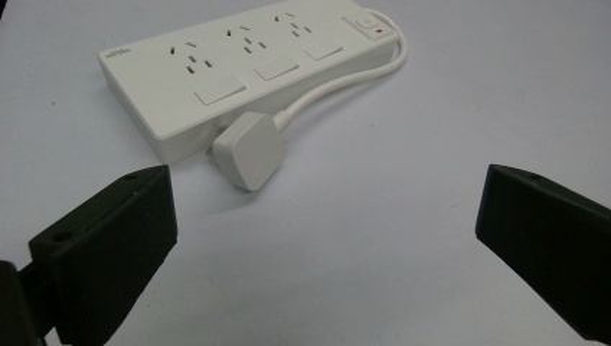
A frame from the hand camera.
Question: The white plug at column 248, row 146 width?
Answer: 0.041 metres

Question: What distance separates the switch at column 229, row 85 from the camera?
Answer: 0.196 metres

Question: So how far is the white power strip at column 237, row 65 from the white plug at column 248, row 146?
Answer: 0.074 metres

